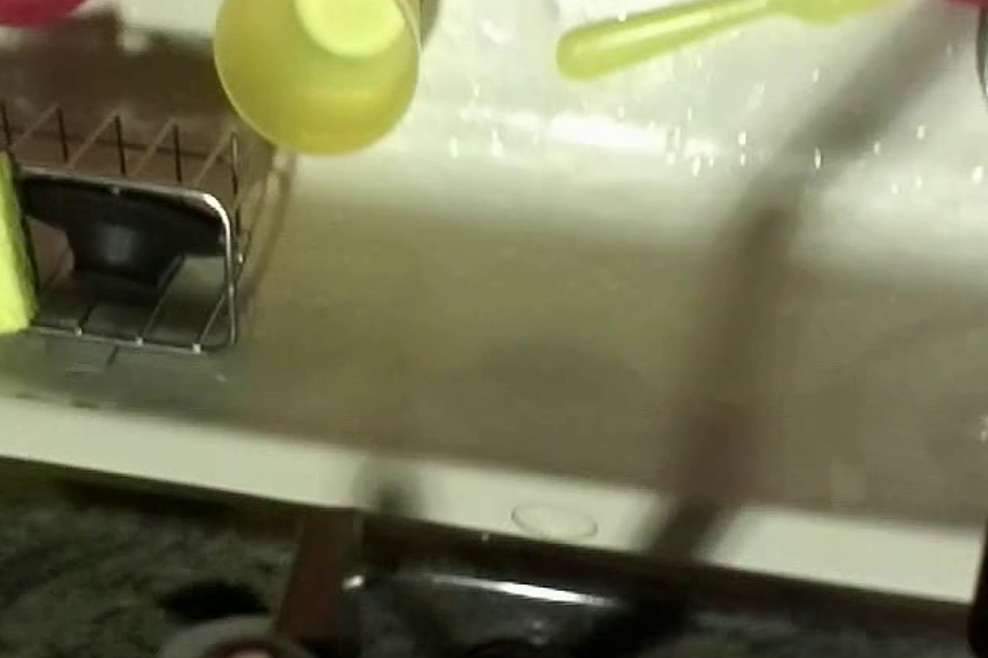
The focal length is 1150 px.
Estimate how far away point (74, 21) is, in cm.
50.3
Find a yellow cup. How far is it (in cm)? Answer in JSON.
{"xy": [319, 14], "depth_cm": 48.9}
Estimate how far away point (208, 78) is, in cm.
51.1
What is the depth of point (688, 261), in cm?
50.5
